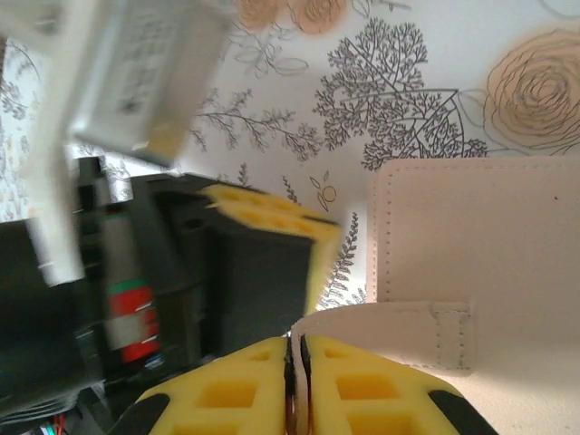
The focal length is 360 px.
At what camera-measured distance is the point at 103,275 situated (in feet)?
0.278

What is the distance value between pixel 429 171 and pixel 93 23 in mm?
119

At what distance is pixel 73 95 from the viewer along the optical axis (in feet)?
0.231

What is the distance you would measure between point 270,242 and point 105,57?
0.067 m

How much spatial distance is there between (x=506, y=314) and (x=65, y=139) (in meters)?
0.142

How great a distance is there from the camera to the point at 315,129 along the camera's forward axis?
0.171 meters

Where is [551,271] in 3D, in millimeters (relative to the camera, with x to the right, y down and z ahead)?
(87, 18, 117)

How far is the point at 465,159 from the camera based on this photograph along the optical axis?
0.436 feet

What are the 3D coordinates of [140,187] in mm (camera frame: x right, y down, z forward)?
(-51, -10, 118)

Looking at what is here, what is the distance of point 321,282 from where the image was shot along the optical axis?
137 mm

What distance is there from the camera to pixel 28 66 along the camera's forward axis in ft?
1.174

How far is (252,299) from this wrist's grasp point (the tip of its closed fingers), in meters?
0.032

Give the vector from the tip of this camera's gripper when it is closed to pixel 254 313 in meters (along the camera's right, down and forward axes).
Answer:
(-0.015, -0.002, 0.030)

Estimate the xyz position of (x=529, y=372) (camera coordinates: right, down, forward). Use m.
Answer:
(0.081, 0.053, 0.120)

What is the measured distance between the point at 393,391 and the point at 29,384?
9.0 cm

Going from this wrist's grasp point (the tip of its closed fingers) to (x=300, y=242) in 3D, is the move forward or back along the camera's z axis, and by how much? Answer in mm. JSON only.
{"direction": "forward", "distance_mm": 28}

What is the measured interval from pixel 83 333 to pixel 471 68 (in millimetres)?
150

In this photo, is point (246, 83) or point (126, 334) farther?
point (246, 83)

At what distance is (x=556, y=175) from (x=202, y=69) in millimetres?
117

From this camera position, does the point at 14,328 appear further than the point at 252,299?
No

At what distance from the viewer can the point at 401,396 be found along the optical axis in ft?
0.203

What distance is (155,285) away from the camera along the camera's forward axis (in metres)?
0.077

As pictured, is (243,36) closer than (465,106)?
No

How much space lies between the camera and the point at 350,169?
6.36 inches

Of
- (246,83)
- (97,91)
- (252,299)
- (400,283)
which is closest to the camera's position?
(97,91)

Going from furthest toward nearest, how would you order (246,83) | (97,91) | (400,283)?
1. (246,83)
2. (400,283)
3. (97,91)

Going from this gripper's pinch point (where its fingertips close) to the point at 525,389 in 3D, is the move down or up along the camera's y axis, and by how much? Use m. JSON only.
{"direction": "down", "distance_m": 0.024}
